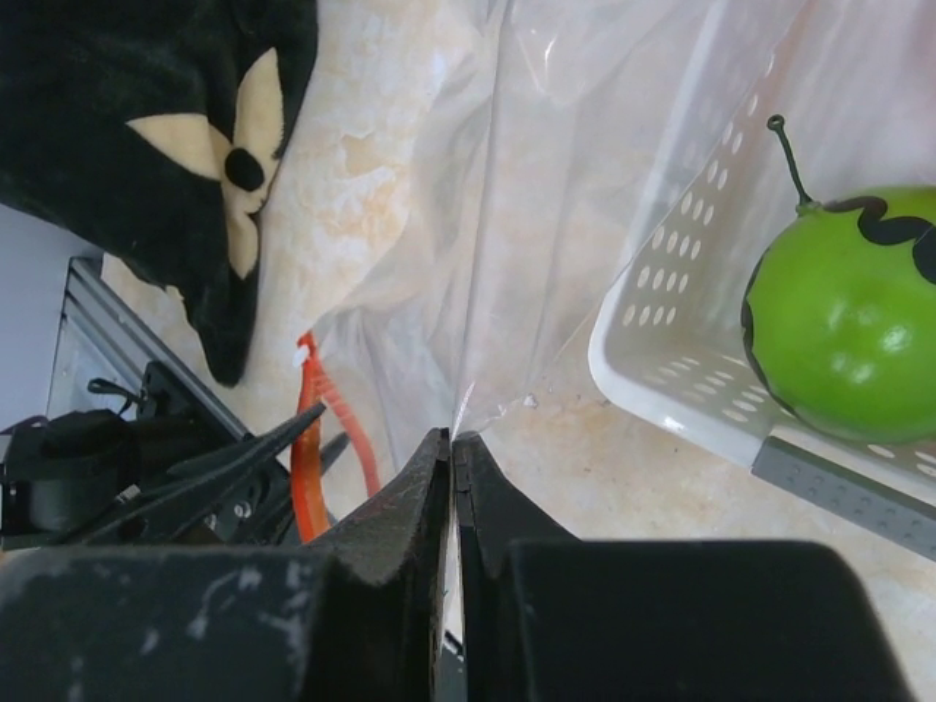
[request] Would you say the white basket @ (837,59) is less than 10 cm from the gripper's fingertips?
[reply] Nope.
